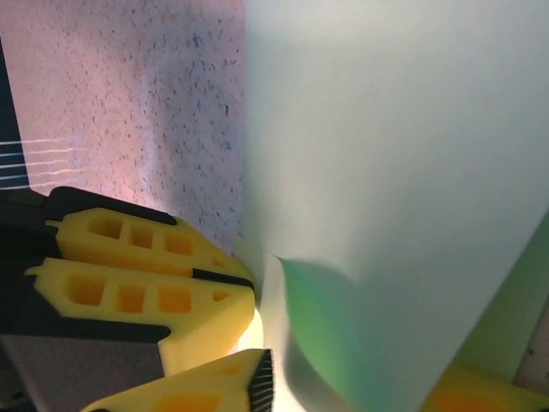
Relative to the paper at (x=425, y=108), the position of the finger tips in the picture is lower.
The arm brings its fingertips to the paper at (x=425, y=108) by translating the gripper 0.020 m to the right, 0.057 m up and 0.012 m forward.
